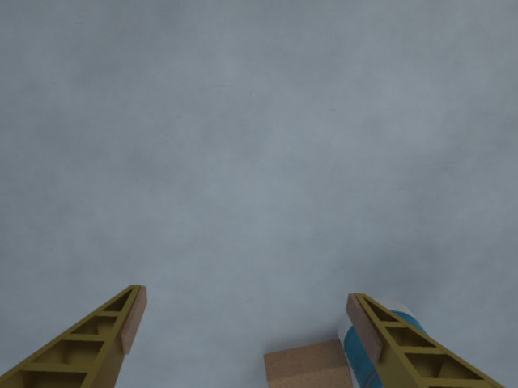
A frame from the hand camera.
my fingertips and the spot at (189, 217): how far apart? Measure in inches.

5.6

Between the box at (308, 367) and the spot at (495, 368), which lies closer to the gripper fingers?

box

